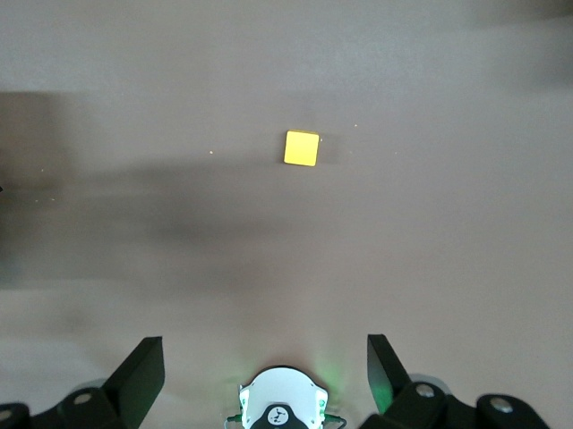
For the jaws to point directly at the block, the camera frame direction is up.
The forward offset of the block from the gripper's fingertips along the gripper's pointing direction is 16 in.
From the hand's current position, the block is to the right.
